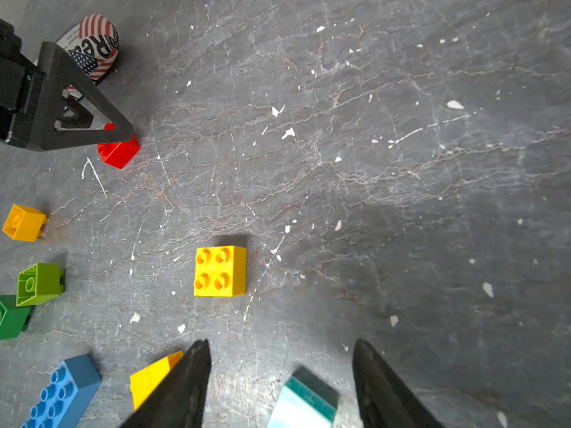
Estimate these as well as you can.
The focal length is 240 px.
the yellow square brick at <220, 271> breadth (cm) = 3.6
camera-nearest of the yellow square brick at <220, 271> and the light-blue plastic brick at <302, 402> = light-blue plastic brick
